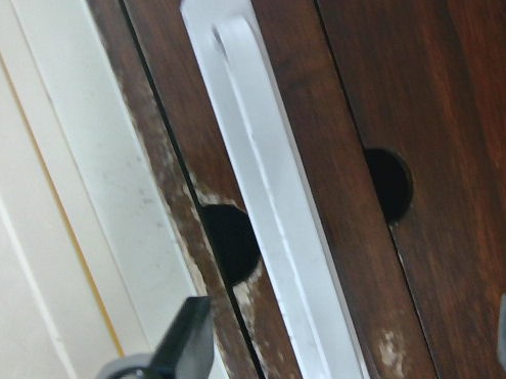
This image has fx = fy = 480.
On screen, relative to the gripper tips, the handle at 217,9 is higher.
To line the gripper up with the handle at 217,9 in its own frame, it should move 2 in to the left and 4 in up.
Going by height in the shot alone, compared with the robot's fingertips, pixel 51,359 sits lower.
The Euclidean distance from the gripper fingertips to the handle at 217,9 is 5 in.
